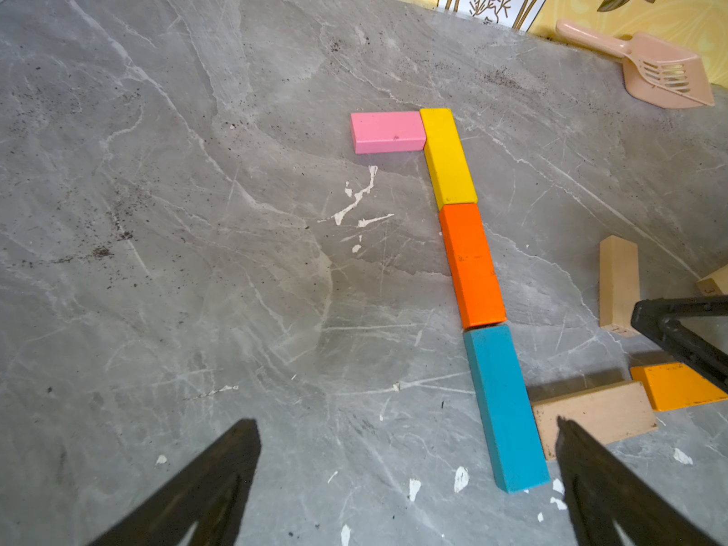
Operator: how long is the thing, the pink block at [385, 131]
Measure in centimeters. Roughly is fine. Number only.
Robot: 6
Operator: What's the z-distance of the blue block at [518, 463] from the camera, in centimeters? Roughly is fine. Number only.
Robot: 18
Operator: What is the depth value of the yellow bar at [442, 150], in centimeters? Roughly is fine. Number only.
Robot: 26
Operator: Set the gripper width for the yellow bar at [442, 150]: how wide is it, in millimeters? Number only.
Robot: 32
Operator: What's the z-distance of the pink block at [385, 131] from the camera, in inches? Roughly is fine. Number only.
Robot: 10
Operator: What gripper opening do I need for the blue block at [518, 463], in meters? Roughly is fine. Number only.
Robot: 0.03
